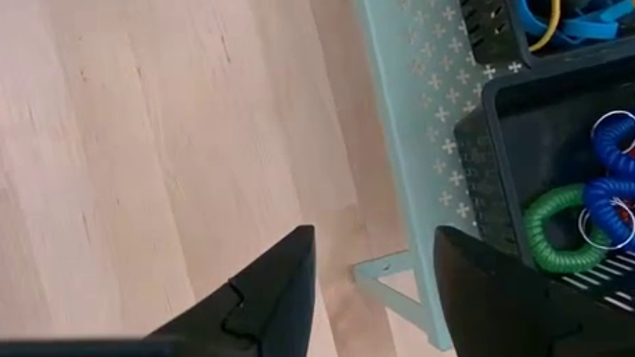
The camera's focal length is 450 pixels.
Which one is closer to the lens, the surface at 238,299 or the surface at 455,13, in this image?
The surface at 238,299.
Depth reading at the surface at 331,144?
362 millimeters.
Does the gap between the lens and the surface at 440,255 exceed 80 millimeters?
Yes.
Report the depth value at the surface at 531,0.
198 millimeters.
